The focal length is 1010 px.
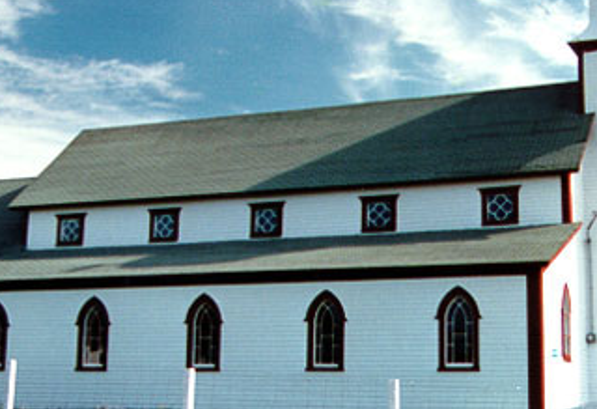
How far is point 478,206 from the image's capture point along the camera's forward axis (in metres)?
29.2

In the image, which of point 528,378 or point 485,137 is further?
point 485,137

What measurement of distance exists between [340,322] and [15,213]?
58.6ft

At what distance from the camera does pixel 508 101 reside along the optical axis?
108ft

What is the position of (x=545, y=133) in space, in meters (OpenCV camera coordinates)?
(7.44, -2.13, 30.11)

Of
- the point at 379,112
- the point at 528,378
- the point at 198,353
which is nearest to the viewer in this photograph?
the point at 528,378

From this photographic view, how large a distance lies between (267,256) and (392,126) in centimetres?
725

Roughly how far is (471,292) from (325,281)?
13.4 ft

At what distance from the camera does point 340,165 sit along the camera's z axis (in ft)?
105

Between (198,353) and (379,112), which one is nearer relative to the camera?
(198,353)

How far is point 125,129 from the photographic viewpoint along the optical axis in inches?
1584

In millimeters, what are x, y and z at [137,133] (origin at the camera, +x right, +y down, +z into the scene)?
(-6283, -2768, 39672)

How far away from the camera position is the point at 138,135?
39449 mm

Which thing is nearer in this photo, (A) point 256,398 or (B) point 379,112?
(A) point 256,398

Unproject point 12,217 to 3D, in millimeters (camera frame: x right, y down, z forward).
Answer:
(-11128, 505, 39806)

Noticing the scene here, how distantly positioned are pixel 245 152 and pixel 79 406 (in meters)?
10.4

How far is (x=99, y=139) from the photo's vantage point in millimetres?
40206

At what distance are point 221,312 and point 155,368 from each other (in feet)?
8.58

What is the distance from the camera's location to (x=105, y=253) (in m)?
33.6

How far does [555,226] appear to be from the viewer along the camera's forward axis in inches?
1087

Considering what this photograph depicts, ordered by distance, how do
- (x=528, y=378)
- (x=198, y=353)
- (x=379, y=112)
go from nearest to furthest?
1. (x=528, y=378)
2. (x=198, y=353)
3. (x=379, y=112)

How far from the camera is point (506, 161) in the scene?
29173mm

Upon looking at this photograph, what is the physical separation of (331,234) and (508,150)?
5.91m
